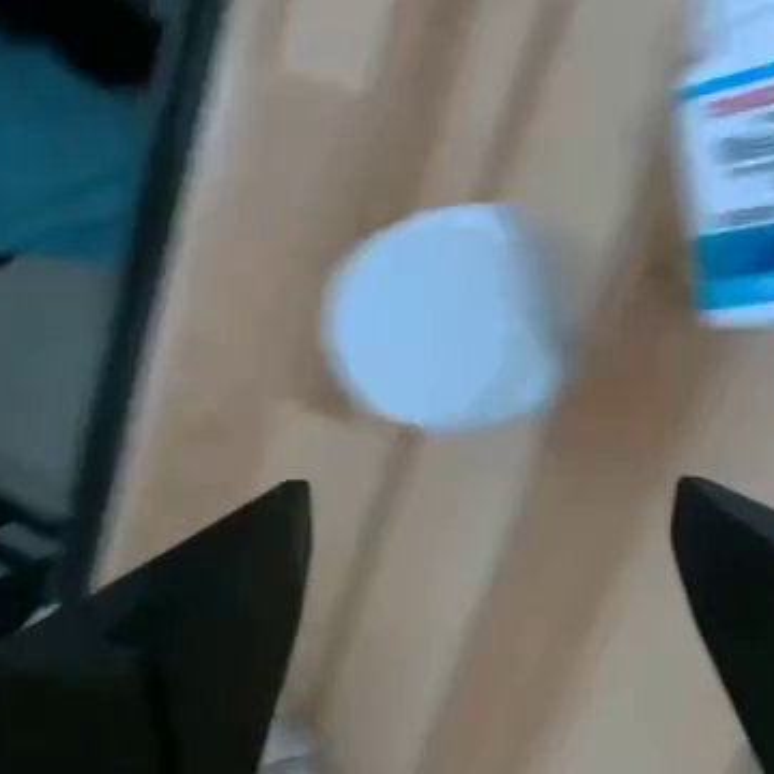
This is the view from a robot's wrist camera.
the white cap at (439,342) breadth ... 44 millimetres
